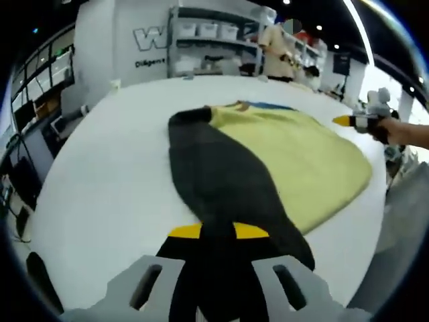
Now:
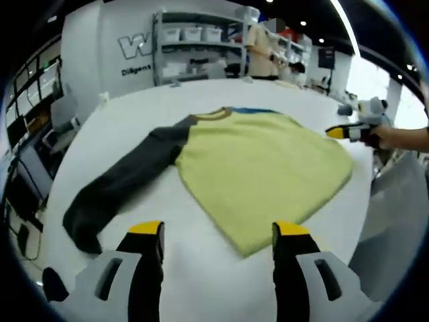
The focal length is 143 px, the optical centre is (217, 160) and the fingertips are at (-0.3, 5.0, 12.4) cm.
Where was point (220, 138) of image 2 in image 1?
[236, 129]
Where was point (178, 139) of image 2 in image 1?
[193, 128]
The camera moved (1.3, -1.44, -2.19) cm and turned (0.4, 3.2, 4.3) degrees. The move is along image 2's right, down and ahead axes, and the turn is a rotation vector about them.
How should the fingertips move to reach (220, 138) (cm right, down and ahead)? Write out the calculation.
Match in image 1: (236, 129)
Lens distortion: small
Without the rotation = (236, 129) rotated by (-0.4, -3.2, -4.3) degrees = (226, 129)
Disparity in y = 129 - 138 = -9 px, too small to triangulate
Depth by eye: about 29.2 cm
Right of the camera = (x - centre x) * depth / focal length = (220 - 217) * 29.2 / 143 = 0.6 cm
Down from the camera = (y - centre y) * depth / focal length = (138 - 160) * 29.2 / 143 = -4.5 cm
From the fingertips = (right, down, depth) - fingertips = (0.6, -4.5, 29.2) - (-0.3, 5.0, 12.4) = (0.9, -9.5, 16.8) cm
Between the fingers? no
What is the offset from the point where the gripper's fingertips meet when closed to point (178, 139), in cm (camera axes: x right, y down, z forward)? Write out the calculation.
Match in image 1: (193, 128)
Lens distortion: small
Without the rotation = (193, 128) rotated by (-0.4, -3.2, -4.3) degrees = (182, 131)
Disparity in y = 131 - 139 = -8 px, too small to triangulate
Depth by eye: about 28.4 cm
Right of the camera: about -8.0 cm
Down from the camera: about -4.2 cm
From the fingertips = (right, down, depth) - fingertips = (-8.0, -4.2, 28.4) - (-0.3, 5.0, 12.4) = (-7.7, -9.2, 16.0) cm
Between the fingers? no
